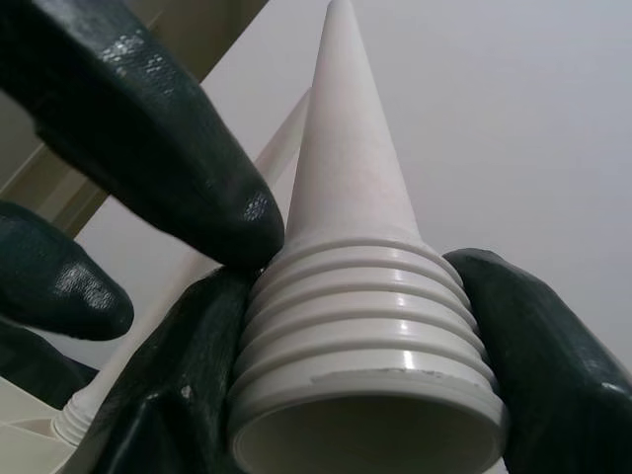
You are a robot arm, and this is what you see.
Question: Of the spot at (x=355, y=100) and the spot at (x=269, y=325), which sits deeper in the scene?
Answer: the spot at (x=355, y=100)

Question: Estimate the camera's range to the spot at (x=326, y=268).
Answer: 70 millimetres

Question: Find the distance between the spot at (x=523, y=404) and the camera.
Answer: 61 millimetres

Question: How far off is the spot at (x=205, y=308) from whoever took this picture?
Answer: 69 millimetres

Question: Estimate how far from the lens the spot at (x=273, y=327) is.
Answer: 64 millimetres

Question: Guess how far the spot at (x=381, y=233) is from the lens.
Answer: 75 millimetres

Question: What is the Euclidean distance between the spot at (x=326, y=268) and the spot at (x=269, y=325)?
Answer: 14 millimetres

